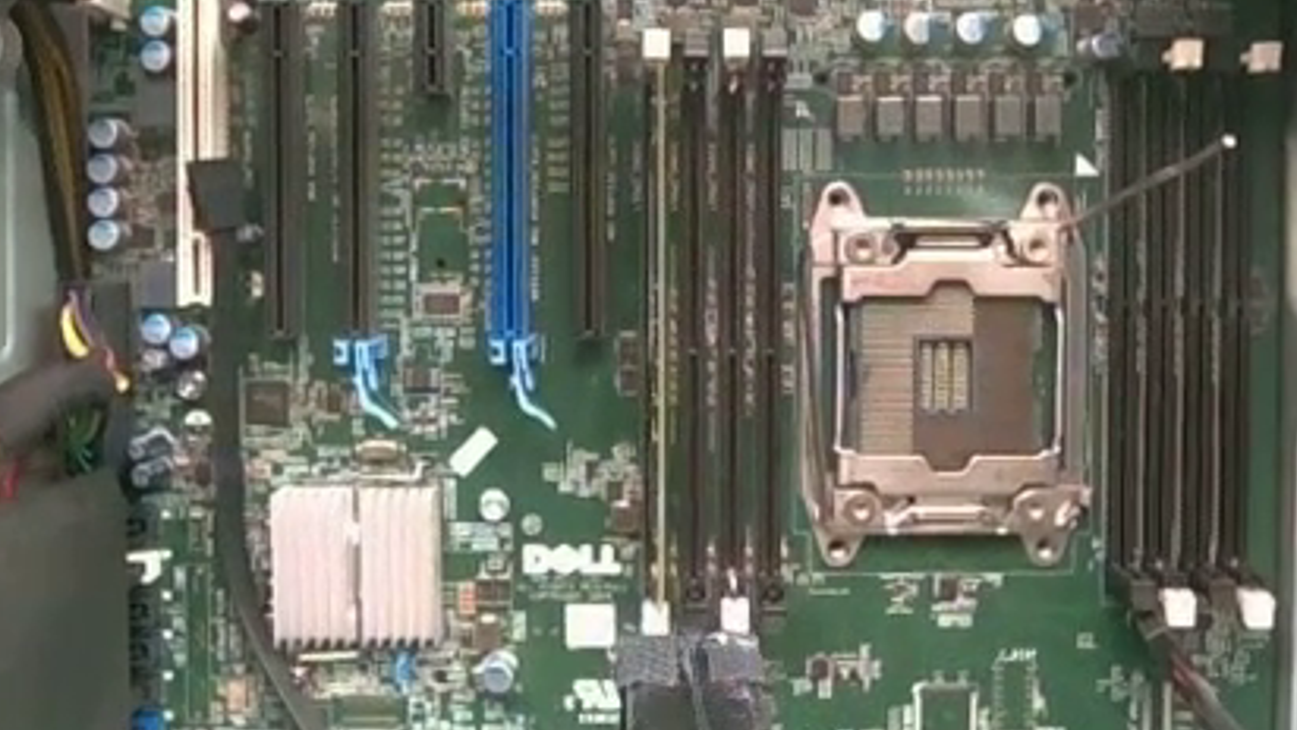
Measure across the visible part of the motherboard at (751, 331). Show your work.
Actual size ≈ 30.4 cm
Edges: (143, 349), (1272, 316)
Size in the image = sqrt((1272 - 143)^2 + (349 - 316)^2) = 1129 px
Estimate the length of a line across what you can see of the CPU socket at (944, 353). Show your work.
Actual size ≈ 8.4 cm
Edges: (944, 221), (944, 536)
Size in the image = 536 - 221 = 315 px
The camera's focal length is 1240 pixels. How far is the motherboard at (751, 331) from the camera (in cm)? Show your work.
Depth = focal length * actual size / size in the image = 1240 * 30.4 / 1129 = 33.4 cm
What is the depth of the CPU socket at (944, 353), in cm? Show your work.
Depth = focal length * actual size / size in the image = 1240 * 8.4 / 315 = 33.1 cm
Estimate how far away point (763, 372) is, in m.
0.33
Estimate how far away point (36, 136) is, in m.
0.32
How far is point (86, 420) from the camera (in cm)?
30.4
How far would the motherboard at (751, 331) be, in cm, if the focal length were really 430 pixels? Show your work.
Depth = focal length * actual size / size in the image = 430 * 30.4 / 1129 = 11.6 cm
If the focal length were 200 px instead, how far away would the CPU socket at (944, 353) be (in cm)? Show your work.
Depth = focal length * actual size / size in the image = 200 * 8.4 / 315 = 5.3 cm
